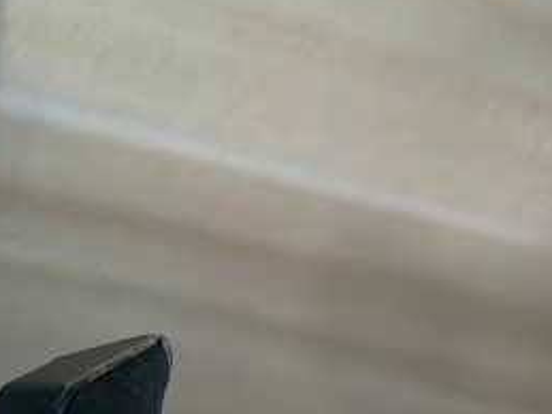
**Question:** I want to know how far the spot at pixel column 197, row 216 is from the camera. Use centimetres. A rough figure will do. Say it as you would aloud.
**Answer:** Seventeen centimetres.

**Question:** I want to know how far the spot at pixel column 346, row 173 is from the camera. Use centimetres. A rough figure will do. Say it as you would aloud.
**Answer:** Eighteen centimetres.

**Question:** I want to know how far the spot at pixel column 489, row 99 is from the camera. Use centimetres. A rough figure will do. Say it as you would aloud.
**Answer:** Eighteen centimetres.

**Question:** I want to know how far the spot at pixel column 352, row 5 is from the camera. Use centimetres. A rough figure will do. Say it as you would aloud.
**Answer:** Nineteen centimetres.

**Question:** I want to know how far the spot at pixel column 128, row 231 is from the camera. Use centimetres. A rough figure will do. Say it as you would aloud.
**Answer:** Seventeen centimetres.

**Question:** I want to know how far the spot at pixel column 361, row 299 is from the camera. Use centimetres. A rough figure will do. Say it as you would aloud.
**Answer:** Seventeen centimetres.

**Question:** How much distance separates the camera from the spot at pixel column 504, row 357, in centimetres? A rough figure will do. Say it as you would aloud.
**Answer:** Sixteen centimetres.

